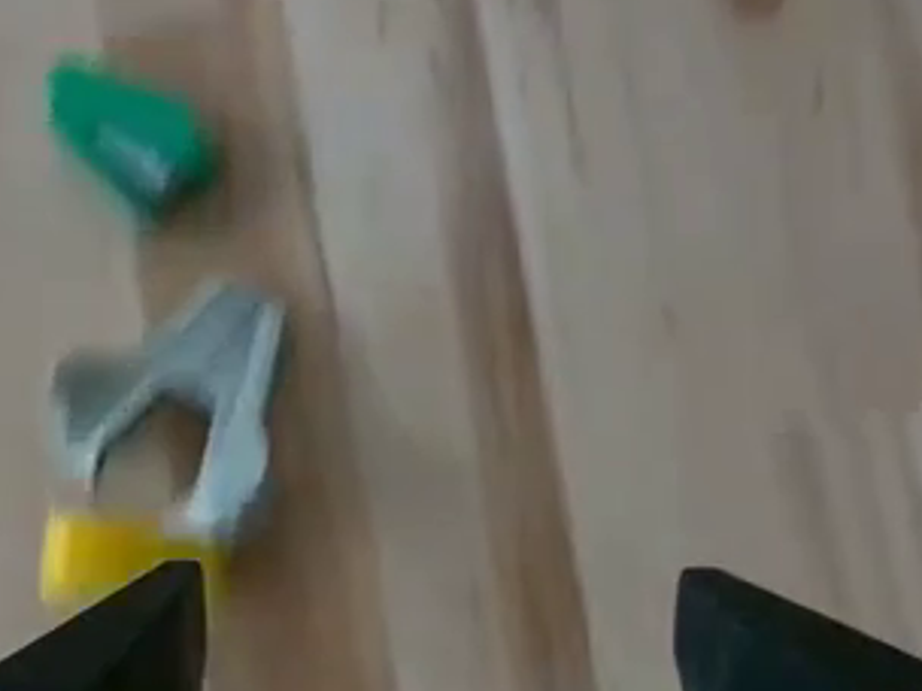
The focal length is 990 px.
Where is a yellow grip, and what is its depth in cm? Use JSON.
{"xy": [98, 553], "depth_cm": 20.1}
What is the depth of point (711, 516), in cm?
21.9
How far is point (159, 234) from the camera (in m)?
0.229
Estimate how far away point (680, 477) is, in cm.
22.0
